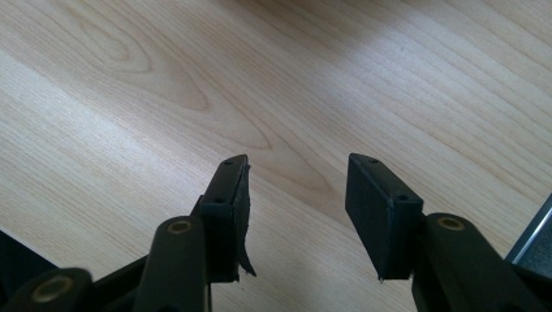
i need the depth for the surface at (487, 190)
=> I'd say 6.1 in.
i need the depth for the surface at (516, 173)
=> I'd say 6.0 in.
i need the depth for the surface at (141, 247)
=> I'd say 6.0 in.
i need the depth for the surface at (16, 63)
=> I'd say 5.9 in.
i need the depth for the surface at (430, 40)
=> I'd say 5.9 in.
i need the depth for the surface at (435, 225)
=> I'd say 2.7 in.
